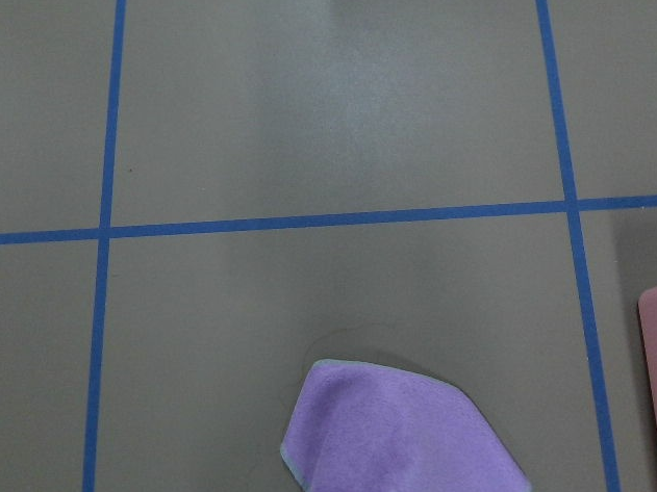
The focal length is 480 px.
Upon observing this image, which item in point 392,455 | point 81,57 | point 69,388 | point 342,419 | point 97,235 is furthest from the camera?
point 81,57

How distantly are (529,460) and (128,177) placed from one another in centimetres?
40.2

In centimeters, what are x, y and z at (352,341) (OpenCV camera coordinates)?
(1.9, 7.7, 38.6)

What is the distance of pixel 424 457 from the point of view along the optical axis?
1.043 feet

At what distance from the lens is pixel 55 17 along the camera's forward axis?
0.47m

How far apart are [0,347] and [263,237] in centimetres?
24.0

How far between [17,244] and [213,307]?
0.19 metres

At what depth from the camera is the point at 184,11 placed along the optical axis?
0.46 metres

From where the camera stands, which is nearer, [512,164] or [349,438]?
[349,438]

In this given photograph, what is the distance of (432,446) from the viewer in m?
0.33

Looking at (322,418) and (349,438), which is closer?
(349,438)

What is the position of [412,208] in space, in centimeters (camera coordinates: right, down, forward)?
(7.1, -3.2, 40.4)

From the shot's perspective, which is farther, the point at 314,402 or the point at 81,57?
the point at 81,57

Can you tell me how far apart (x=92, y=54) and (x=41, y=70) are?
0.05 metres

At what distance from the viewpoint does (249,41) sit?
17.62 inches

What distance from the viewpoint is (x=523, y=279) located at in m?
0.39

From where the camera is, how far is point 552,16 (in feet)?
1.41

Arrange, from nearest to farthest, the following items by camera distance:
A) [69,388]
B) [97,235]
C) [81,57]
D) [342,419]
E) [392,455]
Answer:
[392,455], [342,419], [69,388], [97,235], [81,57]

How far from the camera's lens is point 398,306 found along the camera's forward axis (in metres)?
0.39

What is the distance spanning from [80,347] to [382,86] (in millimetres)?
342

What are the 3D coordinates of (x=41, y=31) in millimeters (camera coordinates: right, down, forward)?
(-279, -209, 466)

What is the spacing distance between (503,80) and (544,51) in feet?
0.15

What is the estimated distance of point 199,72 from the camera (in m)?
0.45
